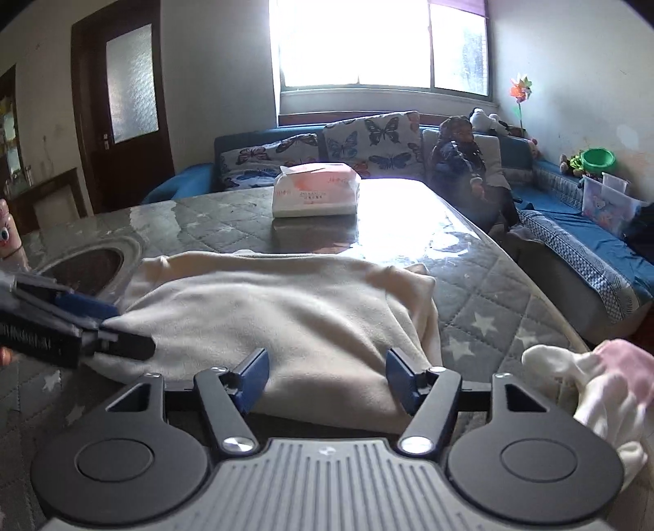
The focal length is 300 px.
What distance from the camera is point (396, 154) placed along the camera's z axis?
1.73 metres

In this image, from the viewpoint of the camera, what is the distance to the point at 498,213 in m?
1.39

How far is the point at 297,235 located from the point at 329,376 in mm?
251

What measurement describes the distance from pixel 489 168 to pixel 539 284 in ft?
2.88

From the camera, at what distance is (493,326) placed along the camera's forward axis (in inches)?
8.46

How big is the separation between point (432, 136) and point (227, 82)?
140.6cm

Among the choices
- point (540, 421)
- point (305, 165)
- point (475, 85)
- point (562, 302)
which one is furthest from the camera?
point (475, 85)

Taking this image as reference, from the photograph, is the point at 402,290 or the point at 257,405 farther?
the point at 402,290

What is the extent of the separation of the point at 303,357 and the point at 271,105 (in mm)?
2066

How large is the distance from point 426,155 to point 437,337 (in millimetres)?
1831

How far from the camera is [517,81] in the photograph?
1627 mm

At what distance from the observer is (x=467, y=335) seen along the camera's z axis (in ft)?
0.69

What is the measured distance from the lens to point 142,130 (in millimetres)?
1954

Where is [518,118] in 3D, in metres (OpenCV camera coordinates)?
(1.713, -1.475, 2.032)

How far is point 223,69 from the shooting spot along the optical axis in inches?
62.62

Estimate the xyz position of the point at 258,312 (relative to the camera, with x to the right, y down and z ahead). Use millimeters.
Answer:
(-47, 20, 204)

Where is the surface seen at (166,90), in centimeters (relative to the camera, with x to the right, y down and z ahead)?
(-113.0, -134.9, 159.5)

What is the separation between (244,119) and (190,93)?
1.493 feet

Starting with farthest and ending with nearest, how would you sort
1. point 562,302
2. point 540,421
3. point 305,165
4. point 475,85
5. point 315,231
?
point 475,85 → point 562,302 → point 305,165 → point 315,231 → point 540,421

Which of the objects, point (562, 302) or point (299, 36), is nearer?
point (562, 302)

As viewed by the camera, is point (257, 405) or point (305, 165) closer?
point (257, 405)

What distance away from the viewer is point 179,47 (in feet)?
4.69

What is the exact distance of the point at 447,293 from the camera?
0.844 feet
